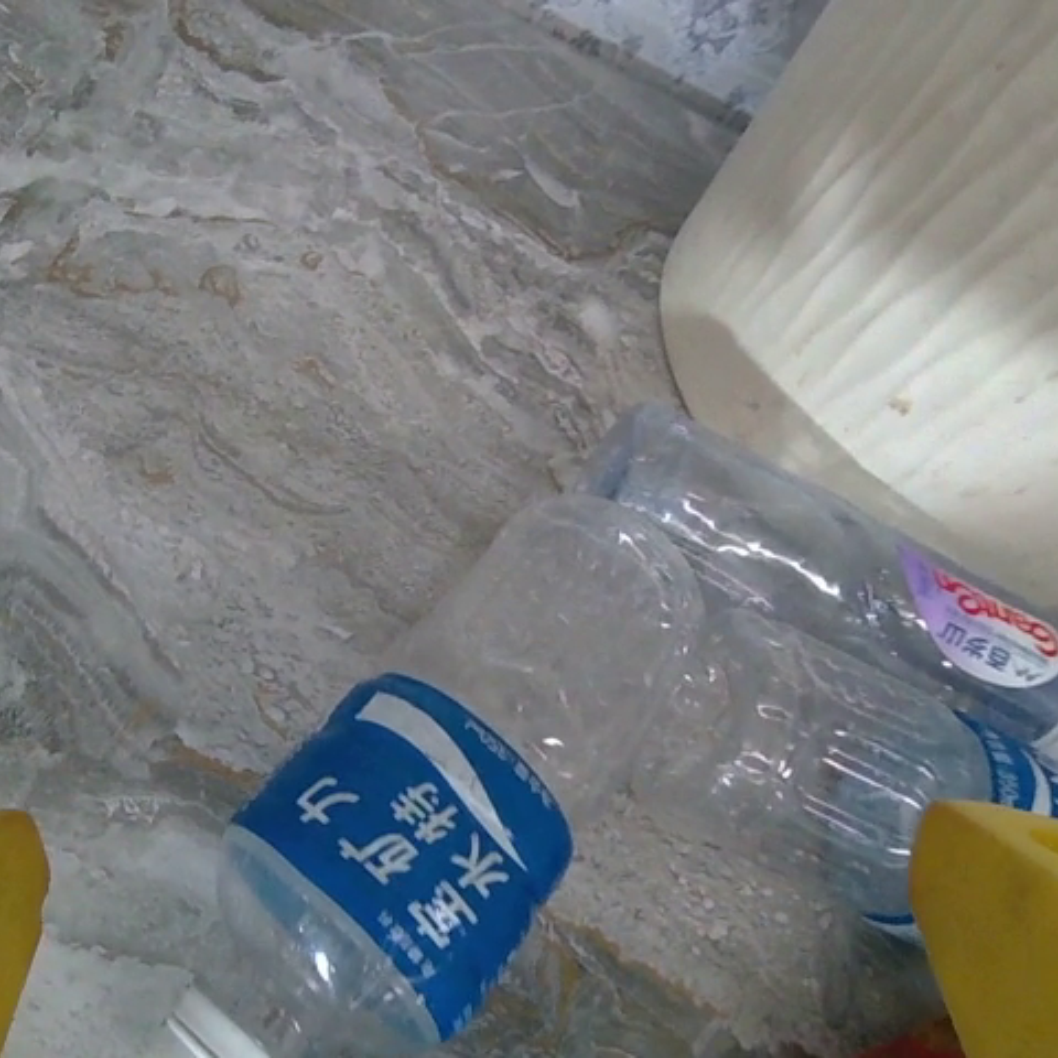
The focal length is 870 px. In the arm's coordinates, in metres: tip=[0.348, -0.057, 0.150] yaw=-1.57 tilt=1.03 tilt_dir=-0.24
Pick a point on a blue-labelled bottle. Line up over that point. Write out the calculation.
Blue-labelled bottle: pixel (393, 860)
Going straight down, the gripper lands at: (315, 927)
Error right in the picture ≈ 0.012 m
Error up in the picture ≈ 0.011 m
Picture right, in the arm's axes = (cos(yaw), sin(yaw)) = (cos(-1.57), sin(-1.57)) = (0.001, -1.000)
Picture up, in the arm's axes = (-sin(yaw), cos(yaw)) = (1.000, 0.001)
Move = error right × picture right + error up × picture up = 0.012 × (0.001, -1.000) + 0.011 × (1.000, 0.001) = (0.011, -0.012) m
New position = tip + move = (0.348, -0.057) + (0.011, -0.012) = (0.359, -0.069) m
Length of the move = √(0.011² + (-0.012)²) = 0.016 m
Lined up already (within 0.02 m)? 0.016 < 0.02, so yes
